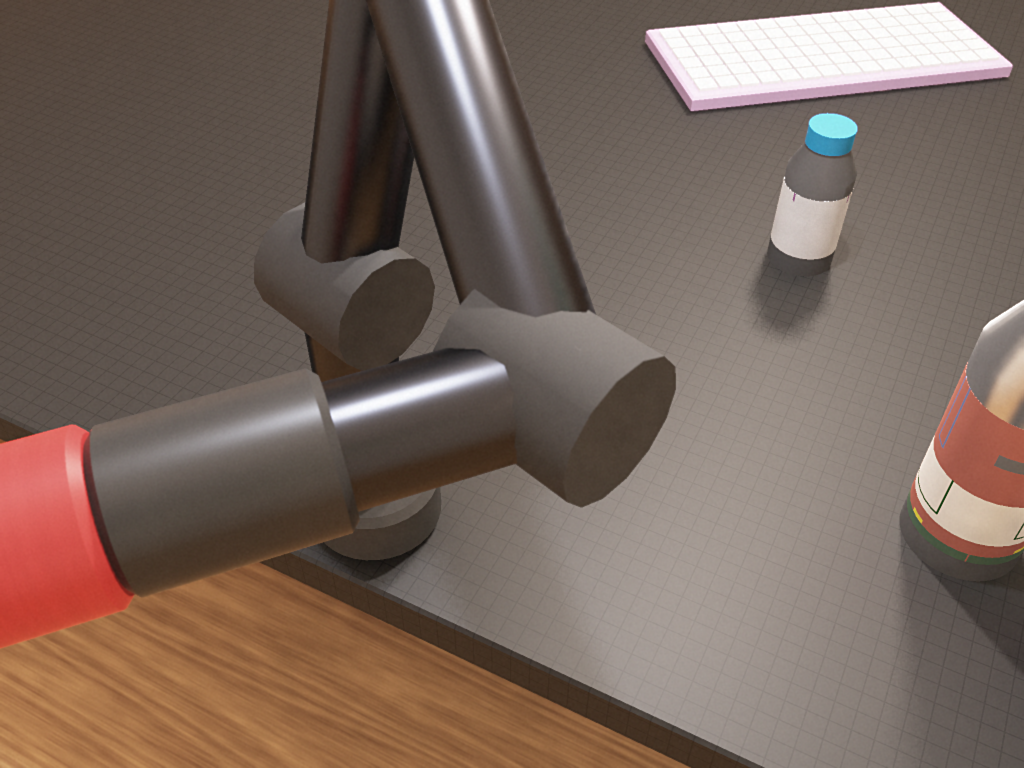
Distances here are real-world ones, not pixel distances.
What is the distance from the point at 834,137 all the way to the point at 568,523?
0.989 feet

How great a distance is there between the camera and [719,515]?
1.814ft

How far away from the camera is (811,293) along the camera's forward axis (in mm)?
688

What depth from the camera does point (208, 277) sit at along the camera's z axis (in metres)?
0.698

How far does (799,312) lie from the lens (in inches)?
26.54

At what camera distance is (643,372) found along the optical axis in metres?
0.296

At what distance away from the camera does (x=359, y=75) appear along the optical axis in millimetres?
372

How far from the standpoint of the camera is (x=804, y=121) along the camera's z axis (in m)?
0.849

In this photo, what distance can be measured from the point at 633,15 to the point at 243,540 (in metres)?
0.840

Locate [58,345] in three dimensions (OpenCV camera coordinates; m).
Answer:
(-0.293, -0.025, 0.648)

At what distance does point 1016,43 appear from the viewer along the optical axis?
95.1 centimetres

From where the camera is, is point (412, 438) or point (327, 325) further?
point (327, 325)

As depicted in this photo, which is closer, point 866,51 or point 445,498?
point 445,498

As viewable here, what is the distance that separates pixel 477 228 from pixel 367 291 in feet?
0.349

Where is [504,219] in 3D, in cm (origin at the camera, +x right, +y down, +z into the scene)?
(-0.2, -5.1, 31.2)

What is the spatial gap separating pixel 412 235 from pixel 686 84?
0.982 feet

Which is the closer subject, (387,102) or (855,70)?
(387,102)
